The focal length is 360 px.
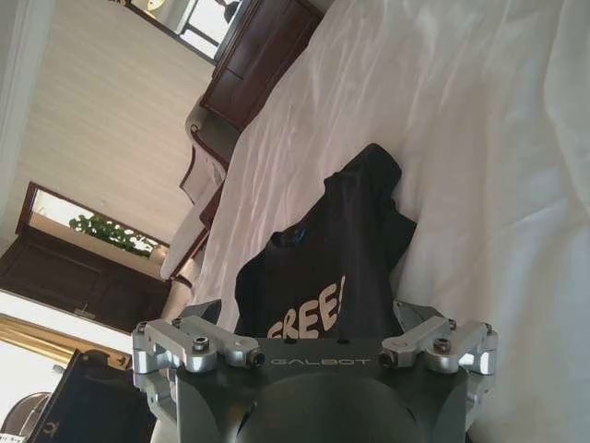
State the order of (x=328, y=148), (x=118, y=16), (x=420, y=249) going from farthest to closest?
(x=118, y=16) → (x=328, y=148) → (x=420, y=249)

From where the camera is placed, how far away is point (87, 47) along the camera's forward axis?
3.250 metres

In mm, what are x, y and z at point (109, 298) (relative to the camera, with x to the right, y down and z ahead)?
(-2368, 957, 4691)

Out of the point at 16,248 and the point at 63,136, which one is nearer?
the point at 63,136

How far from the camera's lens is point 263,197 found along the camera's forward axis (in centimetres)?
92.6

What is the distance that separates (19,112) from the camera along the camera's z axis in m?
3.623

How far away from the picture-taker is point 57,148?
3.858m

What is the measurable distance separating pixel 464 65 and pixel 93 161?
4274mm

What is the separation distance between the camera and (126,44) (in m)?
3.238

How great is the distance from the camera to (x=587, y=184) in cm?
26.5

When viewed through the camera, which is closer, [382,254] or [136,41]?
[382,254]

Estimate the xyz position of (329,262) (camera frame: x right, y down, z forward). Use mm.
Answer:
(53, 51, 492)

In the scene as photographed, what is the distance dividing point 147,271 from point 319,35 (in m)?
4.720

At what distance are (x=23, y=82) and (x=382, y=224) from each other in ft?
13.971

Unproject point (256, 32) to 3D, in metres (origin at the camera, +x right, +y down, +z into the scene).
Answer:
(-0.261, -1.482, 2.759)

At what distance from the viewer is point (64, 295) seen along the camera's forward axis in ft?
14.442

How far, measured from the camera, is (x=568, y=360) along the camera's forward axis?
22.3cm

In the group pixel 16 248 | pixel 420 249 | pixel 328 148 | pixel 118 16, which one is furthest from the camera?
pixel 16 248

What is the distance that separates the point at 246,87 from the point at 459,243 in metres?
2.963

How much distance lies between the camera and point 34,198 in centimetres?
430.0

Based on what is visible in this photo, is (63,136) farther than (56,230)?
No

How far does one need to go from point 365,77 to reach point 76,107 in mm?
3795

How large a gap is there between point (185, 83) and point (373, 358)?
12.291ft
